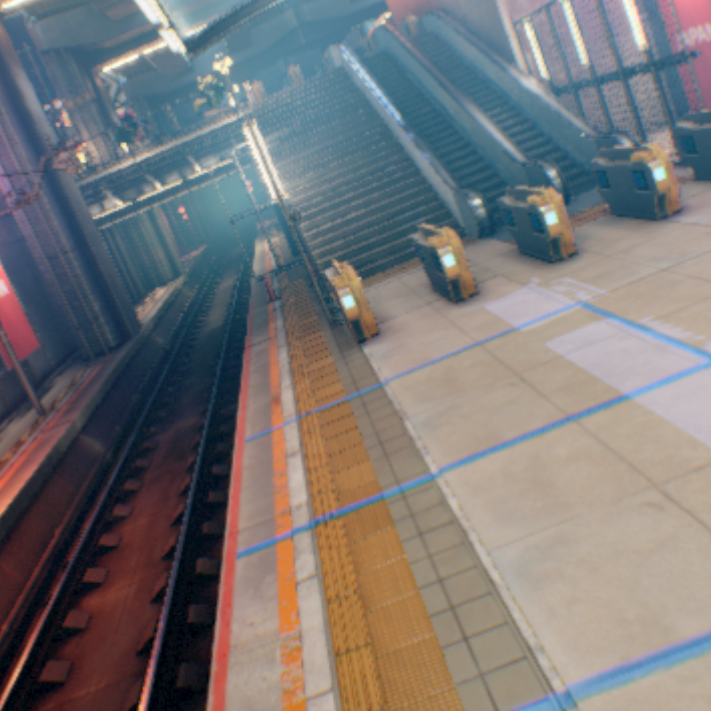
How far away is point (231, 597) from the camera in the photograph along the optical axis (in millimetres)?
6643

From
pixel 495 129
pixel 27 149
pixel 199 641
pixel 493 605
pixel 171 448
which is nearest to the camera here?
pixel 493 605

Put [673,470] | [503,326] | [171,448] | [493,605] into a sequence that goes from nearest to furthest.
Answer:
[493,605] → [673,470] → [503,326] → [171,448]

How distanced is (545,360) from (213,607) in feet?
17.7

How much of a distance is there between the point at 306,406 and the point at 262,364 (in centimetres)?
342

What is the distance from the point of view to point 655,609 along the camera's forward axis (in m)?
4.86

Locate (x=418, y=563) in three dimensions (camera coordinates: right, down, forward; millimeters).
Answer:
(503, 1786, 6142)

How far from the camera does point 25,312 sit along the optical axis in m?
19.1

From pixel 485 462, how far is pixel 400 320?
19.3 ft

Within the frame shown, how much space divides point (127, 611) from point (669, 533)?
7.22 m

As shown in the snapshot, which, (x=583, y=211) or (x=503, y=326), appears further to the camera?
(x=583, y=211)

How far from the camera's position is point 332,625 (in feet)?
18.9

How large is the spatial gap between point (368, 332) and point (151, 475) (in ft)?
18.3

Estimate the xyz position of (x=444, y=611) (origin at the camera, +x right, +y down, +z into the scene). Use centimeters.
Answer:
(65, 195, 552)

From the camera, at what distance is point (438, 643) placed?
524 centimetres

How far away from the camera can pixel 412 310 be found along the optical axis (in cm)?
1308

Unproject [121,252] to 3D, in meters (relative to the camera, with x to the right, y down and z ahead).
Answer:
(-12.39, -5.49, 32.08)

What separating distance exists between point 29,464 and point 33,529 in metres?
1.85

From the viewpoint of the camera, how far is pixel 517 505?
20.9 feet

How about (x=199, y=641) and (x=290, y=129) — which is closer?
(x=199, y=641)

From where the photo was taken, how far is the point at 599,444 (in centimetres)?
677

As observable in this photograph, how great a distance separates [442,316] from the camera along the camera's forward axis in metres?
12.0

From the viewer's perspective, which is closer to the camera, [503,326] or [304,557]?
[304,557]
